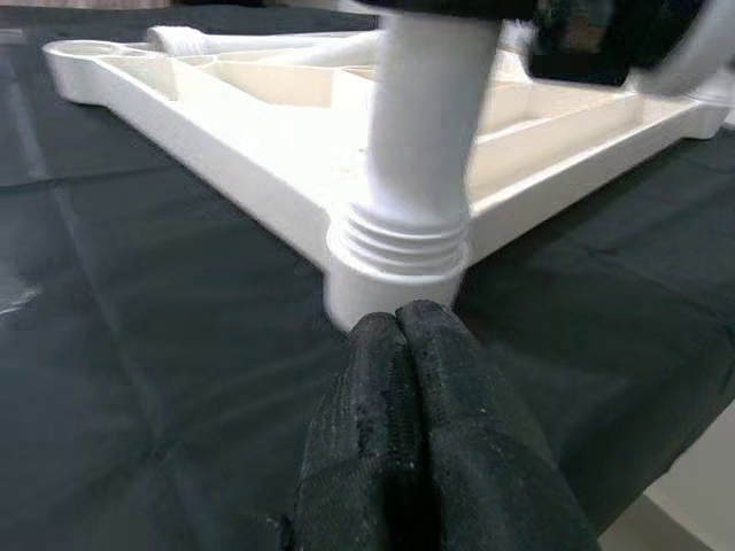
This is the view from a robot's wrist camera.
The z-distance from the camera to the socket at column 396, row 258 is 14.5 cm.
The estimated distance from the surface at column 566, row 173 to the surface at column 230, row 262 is 16.8 cm.
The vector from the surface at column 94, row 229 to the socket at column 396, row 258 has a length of 15.4 cm.
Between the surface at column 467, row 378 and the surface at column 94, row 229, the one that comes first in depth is the surface at column 467, row 378.
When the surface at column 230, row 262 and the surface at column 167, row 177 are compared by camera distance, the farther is the surface at column 167, row 177.
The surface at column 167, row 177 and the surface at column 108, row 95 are 11.1 cm apart.
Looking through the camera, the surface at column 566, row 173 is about 23.2 cm away.
